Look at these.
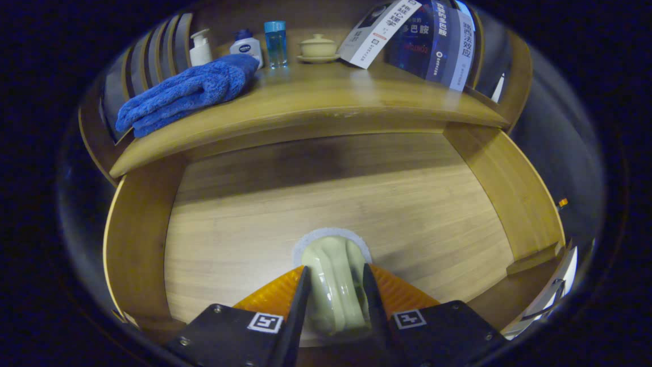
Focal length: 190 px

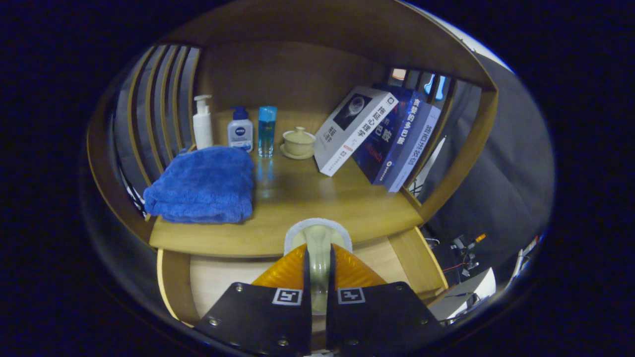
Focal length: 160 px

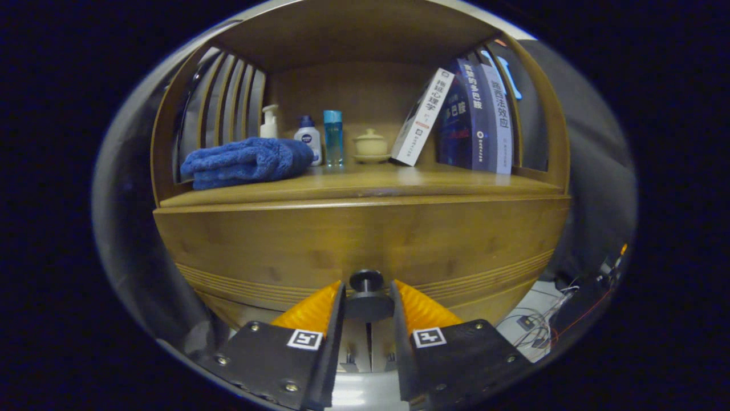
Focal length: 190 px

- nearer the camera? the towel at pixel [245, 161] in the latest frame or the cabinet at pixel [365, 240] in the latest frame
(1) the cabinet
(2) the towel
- (1) the cabinet
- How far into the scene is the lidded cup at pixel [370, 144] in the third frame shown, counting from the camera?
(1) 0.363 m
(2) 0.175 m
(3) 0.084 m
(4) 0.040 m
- (1) 0.363 m
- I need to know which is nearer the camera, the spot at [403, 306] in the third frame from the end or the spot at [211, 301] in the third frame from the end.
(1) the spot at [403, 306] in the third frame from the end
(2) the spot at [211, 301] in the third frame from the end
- (1) the spot at [403, 306] in the third frame from the end
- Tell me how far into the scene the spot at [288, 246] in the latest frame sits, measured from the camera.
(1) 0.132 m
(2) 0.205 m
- (1) 0.132 m
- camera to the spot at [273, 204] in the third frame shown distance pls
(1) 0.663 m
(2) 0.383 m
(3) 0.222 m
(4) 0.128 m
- (4) 0.128 m
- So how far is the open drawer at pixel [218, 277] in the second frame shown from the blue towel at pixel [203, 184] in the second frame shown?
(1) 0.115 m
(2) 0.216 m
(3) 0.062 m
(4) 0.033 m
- (2) 0.216 m
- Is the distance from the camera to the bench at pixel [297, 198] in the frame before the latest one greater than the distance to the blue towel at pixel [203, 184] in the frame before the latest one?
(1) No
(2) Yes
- (2) Yes
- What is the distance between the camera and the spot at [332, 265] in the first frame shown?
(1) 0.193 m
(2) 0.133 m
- (2) 0.133 m
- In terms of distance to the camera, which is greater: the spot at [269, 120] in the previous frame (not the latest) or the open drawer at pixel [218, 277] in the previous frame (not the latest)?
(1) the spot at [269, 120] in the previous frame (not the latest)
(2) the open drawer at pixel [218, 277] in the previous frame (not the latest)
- (1) the spot at [269, 120] in the previous frame (not the latest)
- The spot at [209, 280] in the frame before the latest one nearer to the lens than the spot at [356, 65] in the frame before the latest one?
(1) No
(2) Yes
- (2) Yes
